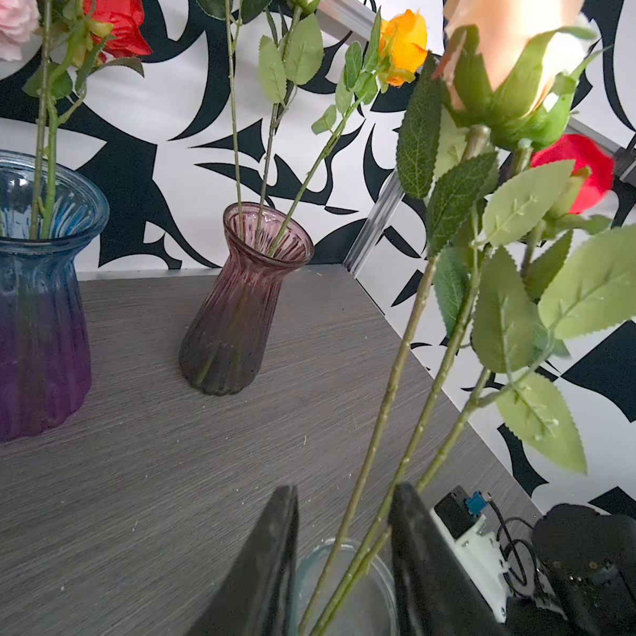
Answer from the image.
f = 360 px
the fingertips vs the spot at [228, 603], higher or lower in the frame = higher
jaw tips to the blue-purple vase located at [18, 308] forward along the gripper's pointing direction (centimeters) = 18
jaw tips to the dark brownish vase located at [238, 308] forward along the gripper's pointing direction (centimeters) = 29
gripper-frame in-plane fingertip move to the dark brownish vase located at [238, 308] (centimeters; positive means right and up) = (-11, -9)
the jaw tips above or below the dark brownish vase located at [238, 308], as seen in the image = below
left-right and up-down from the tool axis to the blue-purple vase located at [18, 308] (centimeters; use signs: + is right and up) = (-24, -3)
